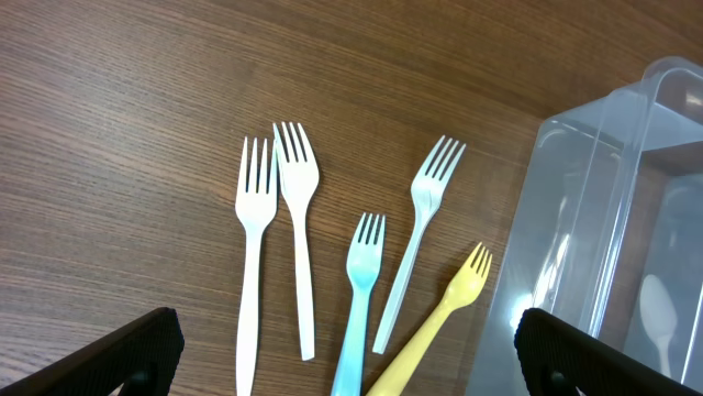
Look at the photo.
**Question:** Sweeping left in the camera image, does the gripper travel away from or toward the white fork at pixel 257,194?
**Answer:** Toward.

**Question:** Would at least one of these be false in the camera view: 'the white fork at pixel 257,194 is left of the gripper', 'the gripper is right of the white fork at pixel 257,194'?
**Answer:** No.

